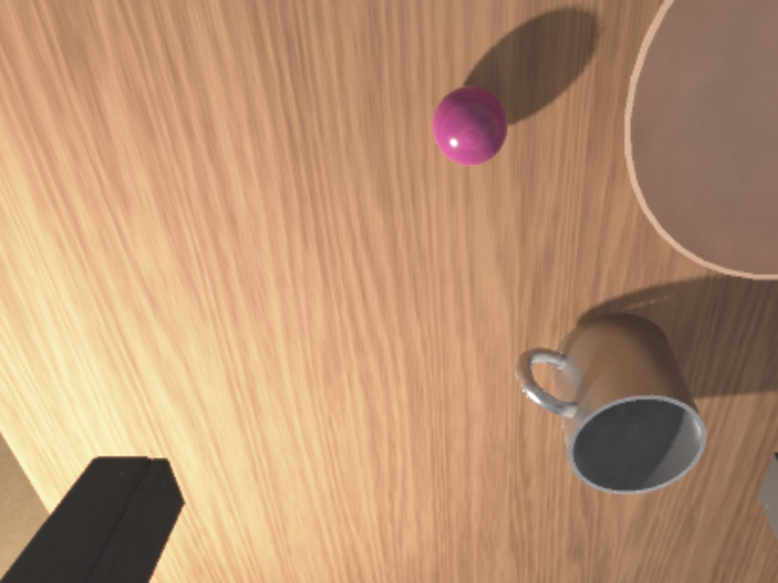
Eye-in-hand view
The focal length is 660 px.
For the fingertips to be even with the ball, the arm must advance 0.271 metres.
For the fingertips to be even with the mug, the arm must advance 0.281 metres.
For the fingertips to be even with the point at (x=176, y=65), the arm must advance 0.308 metres.
For the fingertips to be even with the point at (x=190, y=182), the arm must advance 0.309 metres.
For the fingertips to be even with the point at (x=82, y=127), the arm must advance 0.308 metres.
From the hand's current position, the point at (x=176, y=65) is to the left.
Horizontally, the mug is offset from the gripper to the right.
For alignment with the point at (x=82, y=127), the direction of travel is left.
